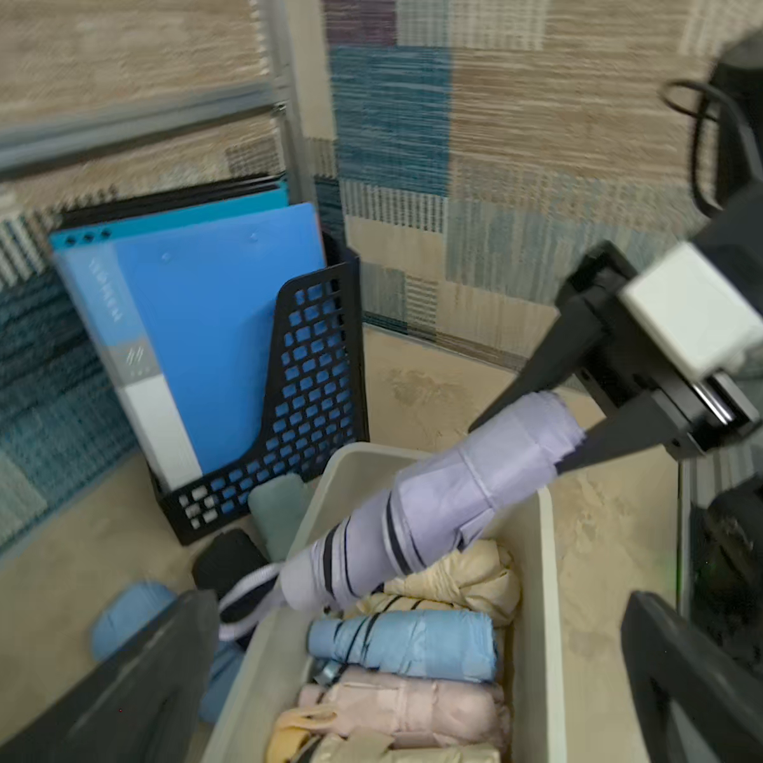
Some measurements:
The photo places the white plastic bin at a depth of 30.7 cm.
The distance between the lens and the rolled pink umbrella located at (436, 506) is 17.6 cm.
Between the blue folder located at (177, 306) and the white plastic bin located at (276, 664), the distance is 31.6 cm.
